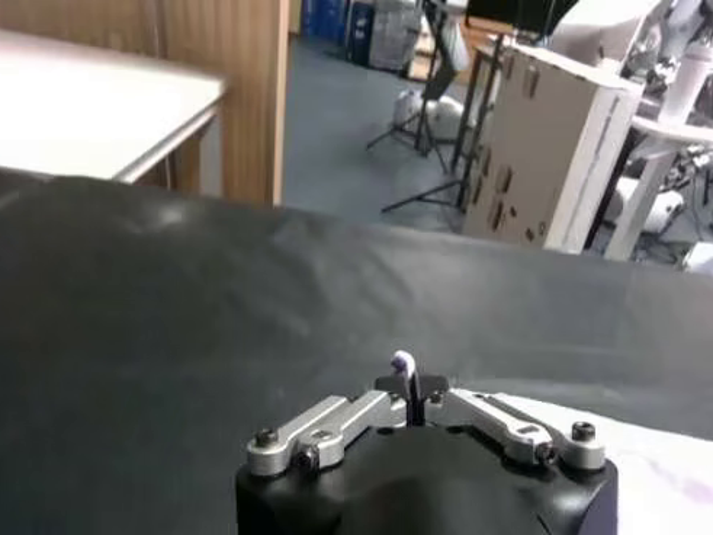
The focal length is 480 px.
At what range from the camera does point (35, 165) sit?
0.494m

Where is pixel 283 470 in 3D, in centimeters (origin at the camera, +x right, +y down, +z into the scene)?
(-2.3, 6.6, 15.7)

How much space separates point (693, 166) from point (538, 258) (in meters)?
1.934

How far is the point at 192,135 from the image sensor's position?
990 mm

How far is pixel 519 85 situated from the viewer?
1501mm

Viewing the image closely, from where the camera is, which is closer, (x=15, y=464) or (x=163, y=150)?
(x=15, y=464)

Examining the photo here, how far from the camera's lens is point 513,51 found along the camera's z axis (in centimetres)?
156.6

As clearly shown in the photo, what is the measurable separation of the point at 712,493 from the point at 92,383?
1.104 feet

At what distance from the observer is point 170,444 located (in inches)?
9.27

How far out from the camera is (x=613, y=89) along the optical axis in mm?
1029

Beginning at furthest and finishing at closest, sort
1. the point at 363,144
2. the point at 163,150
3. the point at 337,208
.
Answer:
1. the point at 363,144
2. the point at 337,208
3. the point at 163,150

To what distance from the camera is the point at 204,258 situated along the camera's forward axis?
0.373 m

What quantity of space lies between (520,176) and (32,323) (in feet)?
4.513

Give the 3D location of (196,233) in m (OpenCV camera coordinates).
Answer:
(-0.131, -0.028, 0.403)

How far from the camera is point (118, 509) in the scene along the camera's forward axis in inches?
8.11

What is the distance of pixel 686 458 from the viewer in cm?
25.7

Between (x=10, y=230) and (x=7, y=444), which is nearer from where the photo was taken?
(x=7, y=444)

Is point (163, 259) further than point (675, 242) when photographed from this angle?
No

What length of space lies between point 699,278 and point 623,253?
3.583ft

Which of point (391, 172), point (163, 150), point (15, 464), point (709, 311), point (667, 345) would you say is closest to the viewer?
point (15, 464)

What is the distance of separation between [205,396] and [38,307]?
0.422ft

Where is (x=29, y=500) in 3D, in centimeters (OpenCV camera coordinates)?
(-13.5, 9.6, 20.6)

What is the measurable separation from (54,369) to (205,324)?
0.082 metres
